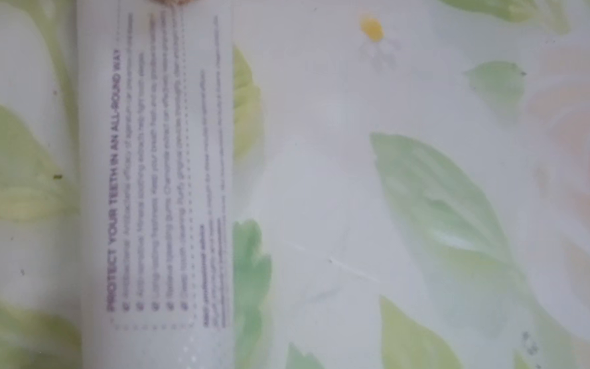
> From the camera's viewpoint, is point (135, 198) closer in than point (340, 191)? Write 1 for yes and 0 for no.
1
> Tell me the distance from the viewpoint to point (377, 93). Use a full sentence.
The camera is separated from point (377, 93) by 5.7 inches.
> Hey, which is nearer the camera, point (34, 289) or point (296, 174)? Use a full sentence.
Measured from the camera, the closer of point (34, 289) and point (296, 174) is point (34, 289).
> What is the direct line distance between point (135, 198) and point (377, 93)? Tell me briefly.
Straight-line distance, point (135, 198) to point (377, 93): 3.3 inches.
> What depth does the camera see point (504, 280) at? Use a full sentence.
The z-distance from the camera to point (504, 280) is 5.9 inches.
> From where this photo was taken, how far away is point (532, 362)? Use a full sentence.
In camera coordinates, point (532, 362) has a depth of 5.8 inches.
